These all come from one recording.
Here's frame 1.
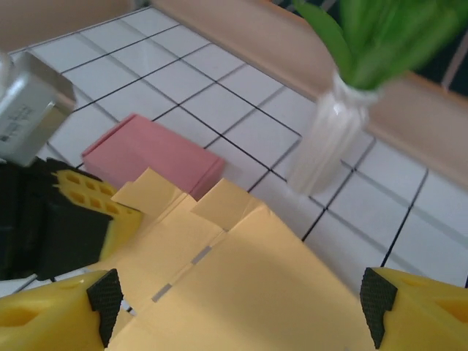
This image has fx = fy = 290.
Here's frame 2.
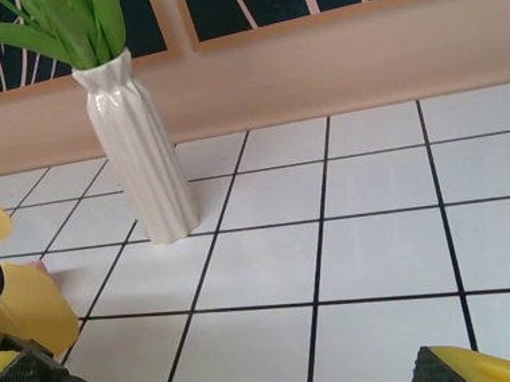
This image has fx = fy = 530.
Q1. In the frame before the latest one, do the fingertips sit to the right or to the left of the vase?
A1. Left.

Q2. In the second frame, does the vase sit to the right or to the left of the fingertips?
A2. Left.

